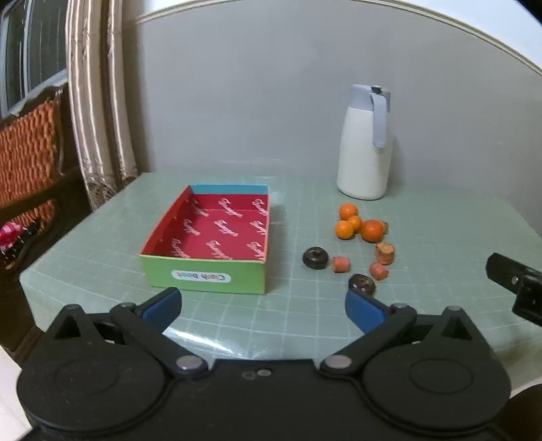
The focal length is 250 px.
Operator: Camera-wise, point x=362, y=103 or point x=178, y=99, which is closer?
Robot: Looks like point x=362, y=103.
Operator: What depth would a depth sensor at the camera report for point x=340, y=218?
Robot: It's roughly 0.419 meters from the lens.
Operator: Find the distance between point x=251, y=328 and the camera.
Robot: Estimated at 0.271 meters.
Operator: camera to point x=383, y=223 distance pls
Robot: 0.383 meters from the camera.
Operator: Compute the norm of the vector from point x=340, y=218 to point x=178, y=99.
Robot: Roughly 0.556 meters in a straight line.
